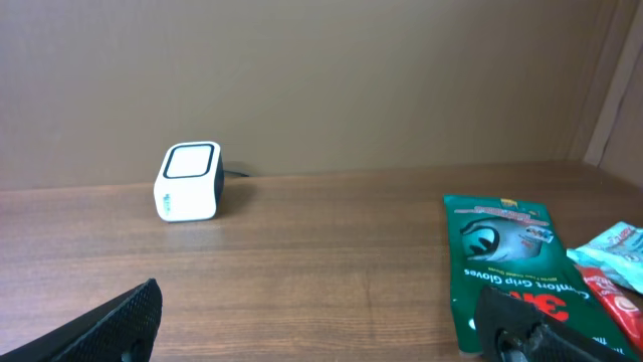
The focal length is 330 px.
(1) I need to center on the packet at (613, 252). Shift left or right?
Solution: Right.
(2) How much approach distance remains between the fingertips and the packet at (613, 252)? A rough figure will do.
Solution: 21 centimetres.
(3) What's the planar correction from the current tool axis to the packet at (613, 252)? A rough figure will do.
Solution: Right by 31 centimetres and down by 14 centimetres.
